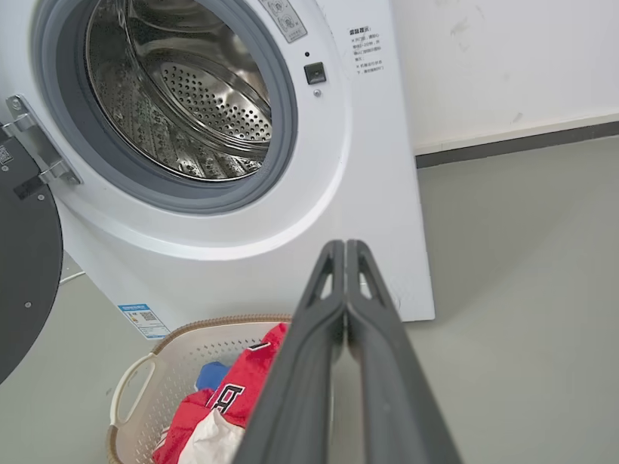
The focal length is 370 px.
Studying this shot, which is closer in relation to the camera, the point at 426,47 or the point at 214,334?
the point at 214,334

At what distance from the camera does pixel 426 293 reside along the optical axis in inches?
24.36

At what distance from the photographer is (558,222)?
785 millimetres

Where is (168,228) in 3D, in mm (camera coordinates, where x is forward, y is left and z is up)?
(631, 232, 7)

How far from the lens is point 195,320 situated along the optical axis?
75.8 cm

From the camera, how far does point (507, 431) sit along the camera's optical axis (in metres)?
0.513

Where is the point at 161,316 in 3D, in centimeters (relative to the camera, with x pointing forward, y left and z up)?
(76.9, 29.6, -16.9)

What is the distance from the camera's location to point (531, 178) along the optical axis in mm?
935

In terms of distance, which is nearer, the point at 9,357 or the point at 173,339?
the point at 9,357

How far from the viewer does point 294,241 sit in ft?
1.915

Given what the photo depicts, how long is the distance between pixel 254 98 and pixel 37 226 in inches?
19.87

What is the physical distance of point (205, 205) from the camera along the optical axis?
0.590 m

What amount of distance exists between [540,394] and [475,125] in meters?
0.745

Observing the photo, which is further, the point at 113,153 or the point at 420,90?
the point at 420,90

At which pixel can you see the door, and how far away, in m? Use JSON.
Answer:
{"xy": [21, 263], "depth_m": 0.532}

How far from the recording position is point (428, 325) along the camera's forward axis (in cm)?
69.1

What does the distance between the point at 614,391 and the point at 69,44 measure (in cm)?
89.9

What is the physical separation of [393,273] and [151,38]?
71.1 centimetres
